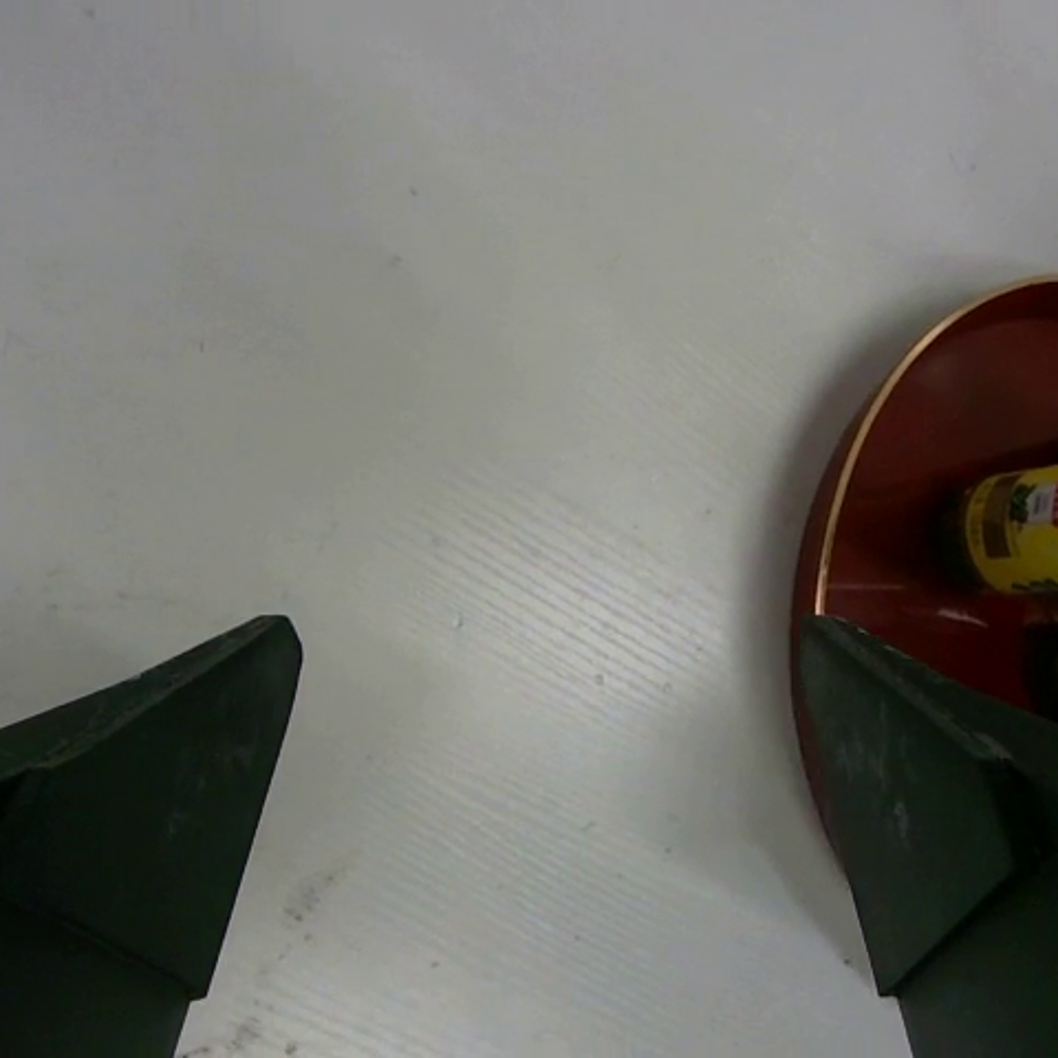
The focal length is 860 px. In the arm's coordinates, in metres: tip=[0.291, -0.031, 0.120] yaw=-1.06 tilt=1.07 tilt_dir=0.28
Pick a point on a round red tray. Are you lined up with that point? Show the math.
Round red tray: pixel (1056, 358)
Spot straight below the gripper: (409, 648)
Gap right in the picture ≈ 0.265 m
Gap up in the picture ≈ 0.121 m
Picture right, in the arm's axes = (cos(yaw), sin(yaw)) = (cos(-1.06), sin(-1.06)) = (0.489, -0.872)
Picture up, in the arm's axes = (-sin(yaw), cos(yaw)) = (0.872, 0.489)
Move = gap right · picture right + gap up · picture up = 0.265 · (0.489, -0.872) + 0.121 · (0.872, 0.489) = (0.235, -0.172) m
Goal = tip + move = (0.291, -0.031) + (0.235, -0.172) = (0.526, -0.203) m
Distance to move = √(0.235² + (-0.172)²) = 0.291 m
Lined up (within 0.02 m)? 0.291 ≥ 0.02, so no
